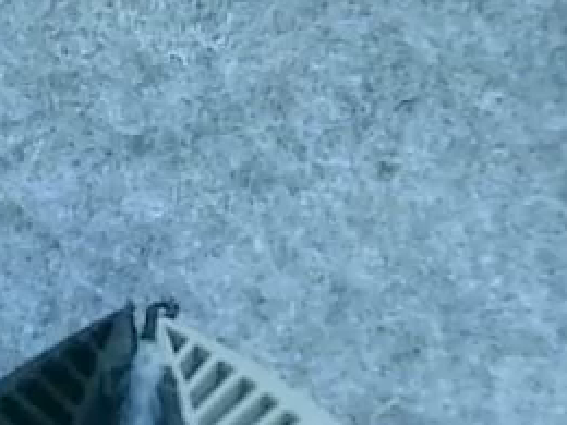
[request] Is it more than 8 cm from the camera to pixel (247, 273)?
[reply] yes
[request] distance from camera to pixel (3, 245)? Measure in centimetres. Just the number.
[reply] 14.3
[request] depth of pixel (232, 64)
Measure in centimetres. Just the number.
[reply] 14.3
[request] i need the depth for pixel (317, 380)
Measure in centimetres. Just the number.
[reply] 13.9
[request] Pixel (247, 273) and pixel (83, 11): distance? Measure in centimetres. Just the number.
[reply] 4.6
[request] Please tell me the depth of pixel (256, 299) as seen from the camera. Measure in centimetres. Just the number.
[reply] 14.1
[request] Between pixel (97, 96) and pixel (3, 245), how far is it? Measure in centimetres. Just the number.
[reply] 2.6
